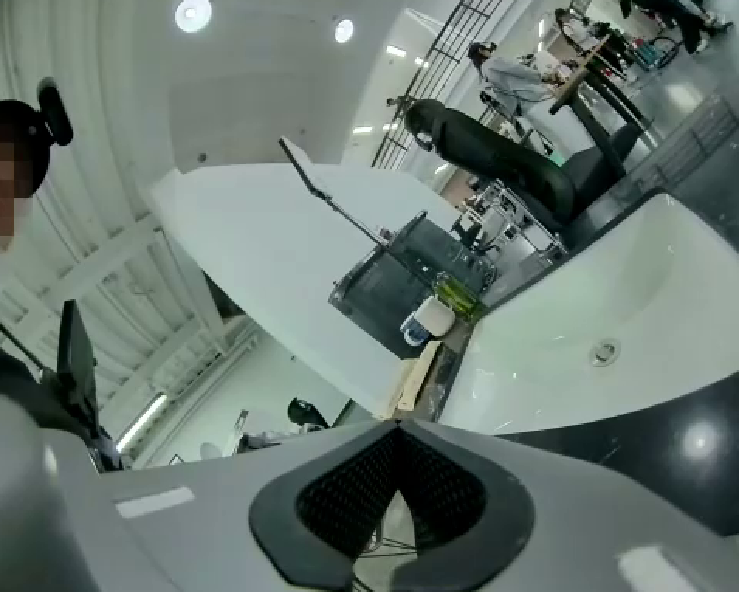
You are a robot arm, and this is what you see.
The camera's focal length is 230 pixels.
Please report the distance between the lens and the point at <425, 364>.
0.53 meters
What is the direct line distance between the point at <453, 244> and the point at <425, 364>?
1.88 meters
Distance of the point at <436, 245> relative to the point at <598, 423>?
2.08 meters
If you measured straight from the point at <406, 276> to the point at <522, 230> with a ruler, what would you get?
1.16 meters
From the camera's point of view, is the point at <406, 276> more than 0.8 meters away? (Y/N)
Y
